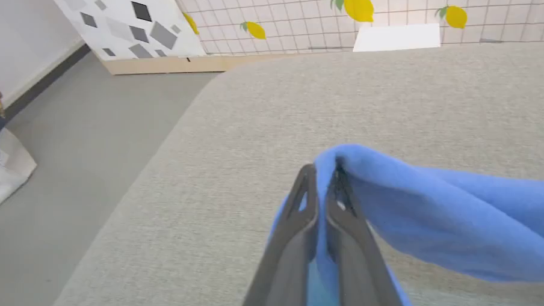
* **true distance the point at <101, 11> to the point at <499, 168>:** 129 cm
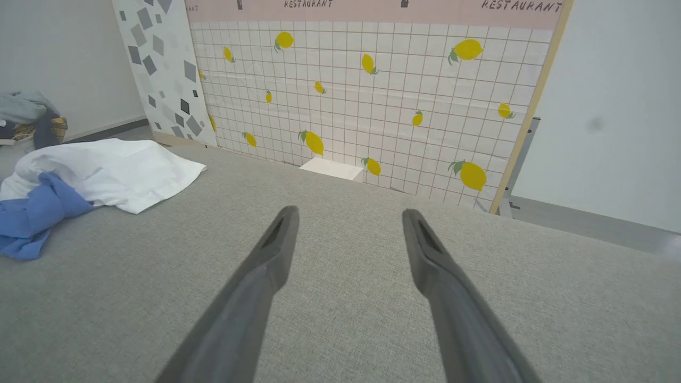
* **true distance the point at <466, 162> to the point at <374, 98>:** 36 cm
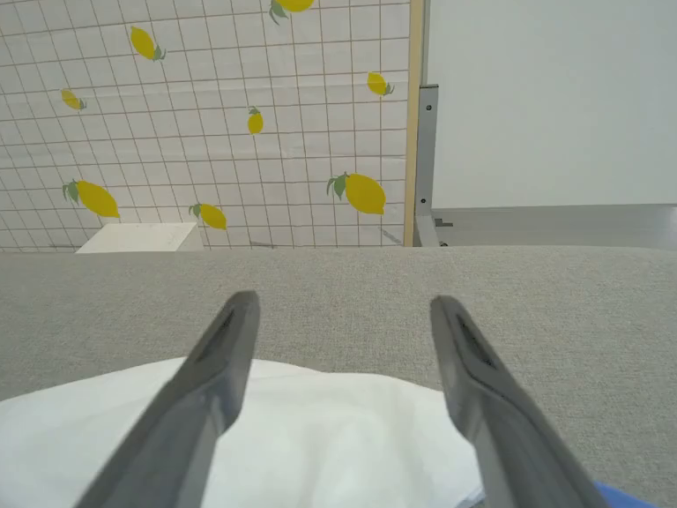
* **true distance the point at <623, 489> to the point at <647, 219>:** 107 cm
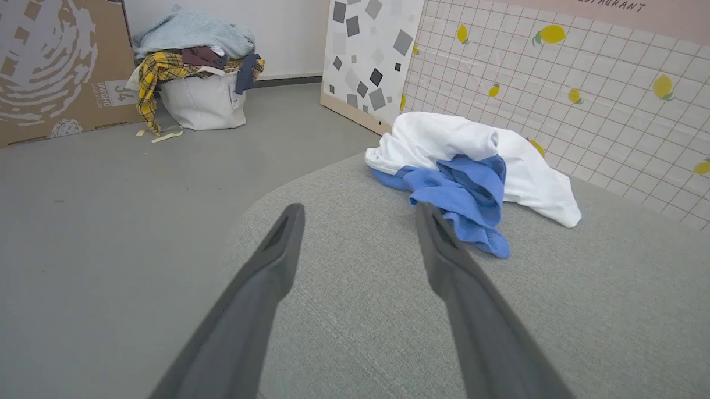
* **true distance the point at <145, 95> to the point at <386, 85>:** 95 cm
